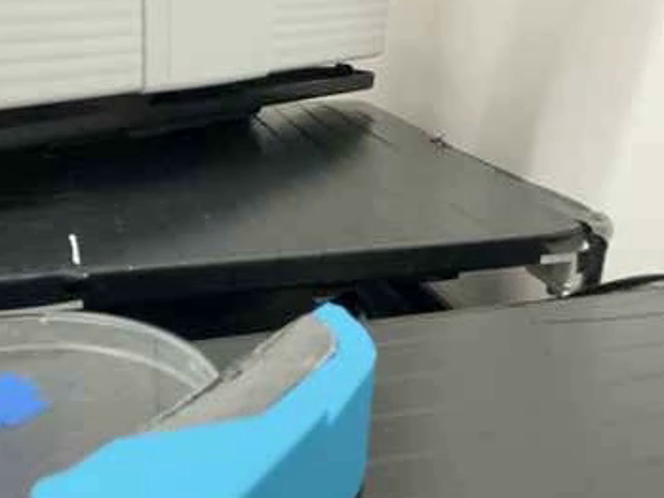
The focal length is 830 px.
Out of point (303,293) and point (638,434), the one further from the camera is point (303,293).
Between point (215,308) and point (586,265), the one more in the foreground is point (215,308).
From where the picture was taken, point (328,80) is about 47.9cm away.
